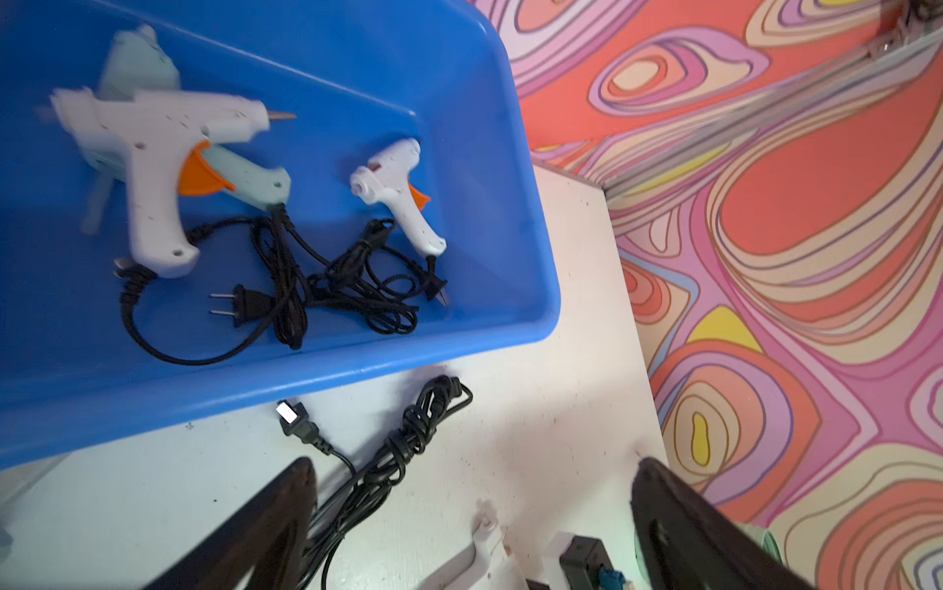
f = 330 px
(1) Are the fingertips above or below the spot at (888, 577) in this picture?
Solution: above
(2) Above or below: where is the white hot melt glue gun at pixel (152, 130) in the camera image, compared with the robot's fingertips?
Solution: above
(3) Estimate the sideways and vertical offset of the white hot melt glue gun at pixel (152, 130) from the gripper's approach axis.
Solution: left by 0.196 m; up by 0.079 m
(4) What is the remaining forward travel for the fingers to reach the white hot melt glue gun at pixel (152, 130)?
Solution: 0.158 m
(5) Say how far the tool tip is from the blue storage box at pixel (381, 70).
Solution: 0.377 m
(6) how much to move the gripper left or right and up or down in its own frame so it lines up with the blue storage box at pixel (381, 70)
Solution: left by 0.096 m; up by 0.124 m
